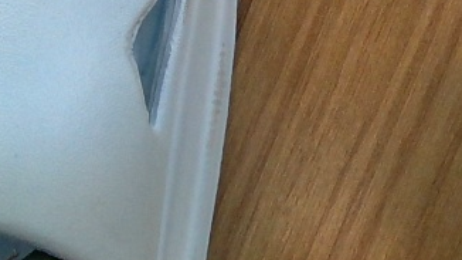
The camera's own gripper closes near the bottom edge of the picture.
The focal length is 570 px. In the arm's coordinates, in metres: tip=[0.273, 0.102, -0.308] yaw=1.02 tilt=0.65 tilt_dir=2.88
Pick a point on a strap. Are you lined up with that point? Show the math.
Strap: at (0, 60)
Spot straight below the gripper: (329, 233)
Error right in the picture ≈ -0.045 m
Error up in the picture ≈ 0.030 m
Picture right, in the arm's axes = (cos(yaw), sin(yaw)) = (cos(1.02), sin(1.02)) = (0.523, 0.852)
Picture up, in the arm's axes = (-sin(yaw), cos(yaw)) = (-0.852, 0.523)
Move = error right × picture right + error up × picture up = -0.045 × (0.523, 0.852) + 0.030 × (-0.852, 0.523) = (-0.049, -0.023) m
New position = tip + move = (0.273, 0.102) + (-0.049, -0.023) = (0.224, 0.079) m
Length of the move = √((-0.049)² + (-0.023)²) = 0.054 m
Lined up (within 0.02 m)? 0.054 ≥ 0.02, so no
